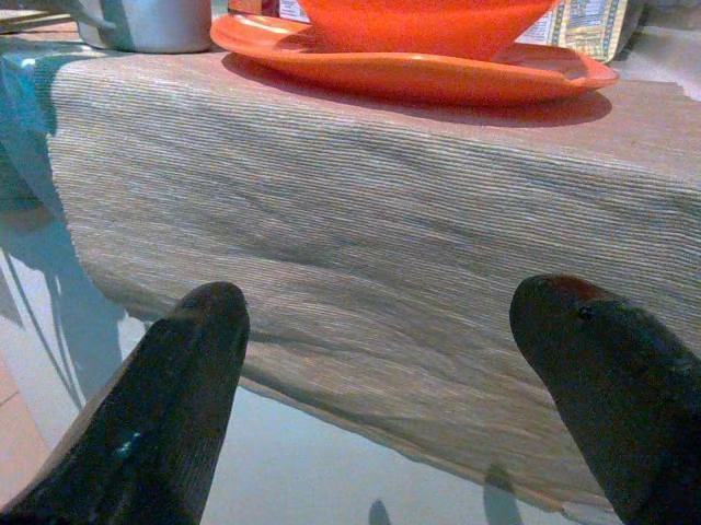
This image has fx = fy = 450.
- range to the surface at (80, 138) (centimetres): 21.1
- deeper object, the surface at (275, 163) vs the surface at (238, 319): surface at (275, 163)
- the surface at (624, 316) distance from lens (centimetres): 7.3
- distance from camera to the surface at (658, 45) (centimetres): 42.4
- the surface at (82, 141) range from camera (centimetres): 21.1
